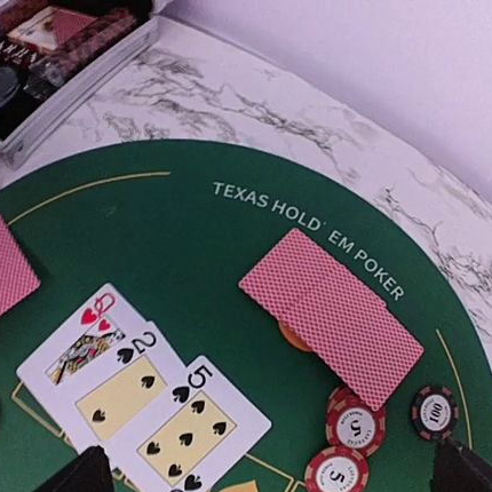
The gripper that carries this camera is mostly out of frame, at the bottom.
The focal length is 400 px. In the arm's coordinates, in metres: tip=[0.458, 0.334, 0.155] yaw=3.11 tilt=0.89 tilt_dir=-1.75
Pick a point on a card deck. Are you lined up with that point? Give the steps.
Card deck: pixel (199, 428)
Where the gripper would land, going straight down: (229, 454)
Error right in the image: about -0.018 m
Error up in the image: about 0.015 m
Image right, in the arm's axes = (cos(yaw), sin(yaw)) = (cos(3.11), sin(3.11)) = (-1.000, 0.032)
Image up, in the arm's axes = (-sin(yaw), cos(yaw)) = (-0.032, -1.000)
Move = error right * image right + error up * image up = -0.018 * (-1.000, 0.032) + 0.015 * (-0.032, -1.000) = (0.018, -0.016) m
Goal = tip + move = (0.458, 0.334) + (0.018, -0.016) = (0.476, 0.318) m
Length of the move = sqrt(0.018^2 + (-0.016)^2) = 0.024 m
Lined up (within 0.02 m)? 0.024 >= 0.02, so no
